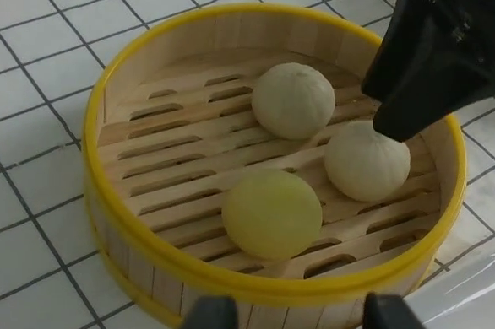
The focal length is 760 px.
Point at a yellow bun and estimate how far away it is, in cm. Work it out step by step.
Location: (272, 213)
Opposite edges: (240, 180), (305, 249)
Apparent size = sqrt((305 - 240)^2 + (249 - 180)^2) = 95 px
Actual size ≈ 5.3 cm
Distance from the camera = focal length * actual size / apparent size = 760 * 5.3 / 95 = 42.4 cm
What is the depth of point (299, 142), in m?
0.494
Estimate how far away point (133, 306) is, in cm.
43.2
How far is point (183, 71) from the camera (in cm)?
51.8
